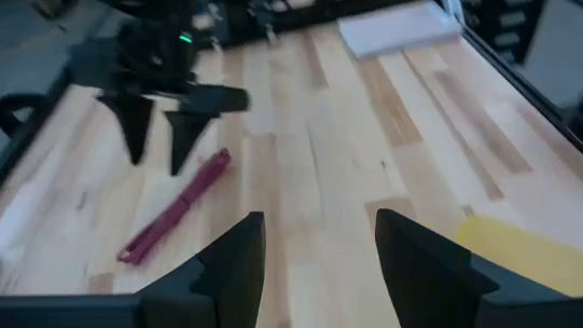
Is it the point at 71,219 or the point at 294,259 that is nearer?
the point at 294,259

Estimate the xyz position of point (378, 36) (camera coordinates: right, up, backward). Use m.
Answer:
(0.151, 0.221, -0.605)

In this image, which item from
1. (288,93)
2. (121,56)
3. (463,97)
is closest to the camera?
(121,56)

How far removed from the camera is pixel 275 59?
0.628 metres

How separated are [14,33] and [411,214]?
4.765 metres

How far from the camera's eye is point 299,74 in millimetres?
578

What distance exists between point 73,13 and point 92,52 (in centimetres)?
449.1

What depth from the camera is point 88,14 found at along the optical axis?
370.8cm

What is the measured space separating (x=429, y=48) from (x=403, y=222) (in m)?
0.551

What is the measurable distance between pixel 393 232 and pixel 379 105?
0.419 meters

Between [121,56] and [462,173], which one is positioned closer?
[121,56]

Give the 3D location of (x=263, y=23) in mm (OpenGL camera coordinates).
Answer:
(-55, 276, -683)

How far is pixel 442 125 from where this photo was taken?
436mm

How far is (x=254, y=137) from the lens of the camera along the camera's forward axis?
482mm

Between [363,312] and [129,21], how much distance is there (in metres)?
0.314

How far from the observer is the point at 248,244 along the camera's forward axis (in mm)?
79

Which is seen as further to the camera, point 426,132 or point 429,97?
point 429,97

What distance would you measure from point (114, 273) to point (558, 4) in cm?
290.8

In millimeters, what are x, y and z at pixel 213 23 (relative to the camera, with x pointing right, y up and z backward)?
(-159, 288, -711)

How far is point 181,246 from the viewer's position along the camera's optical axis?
0.376m

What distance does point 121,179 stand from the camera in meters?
0.469

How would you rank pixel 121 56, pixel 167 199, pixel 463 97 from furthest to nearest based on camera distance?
pixel 463 97 → pixel 167 199 → pixel 121 56

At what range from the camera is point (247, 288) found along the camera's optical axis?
3.04 inches
